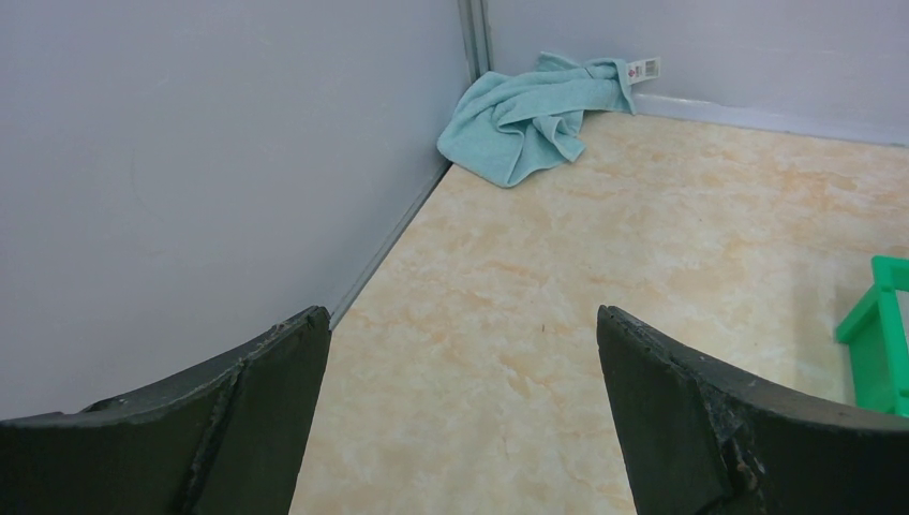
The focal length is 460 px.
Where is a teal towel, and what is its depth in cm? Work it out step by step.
Location: (536, 107)
Edges: (442, 153), (626, 77)
Span in pixels = √((626 − 442)² + (153 − 77)²) = 199 px
Real span ≈ 27.8 cm
Depth = focal length × real span ÷ span in pixels = 460 × 27.8 ÷ 199 = 64.3 cm
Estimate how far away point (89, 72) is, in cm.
28.8
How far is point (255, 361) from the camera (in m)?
0.098
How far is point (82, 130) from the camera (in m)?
0.292
